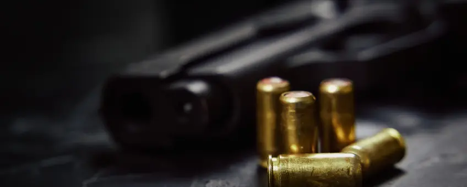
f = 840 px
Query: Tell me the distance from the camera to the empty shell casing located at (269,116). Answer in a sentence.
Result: From the viewpoint of this photo, the empty shell casing located at (269,116) is 21.5 centimetres away.
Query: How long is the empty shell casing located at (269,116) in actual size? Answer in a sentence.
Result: Taking its longest dimension, the empty shell casing located at (269,116) measures about 2.3 centimetres.
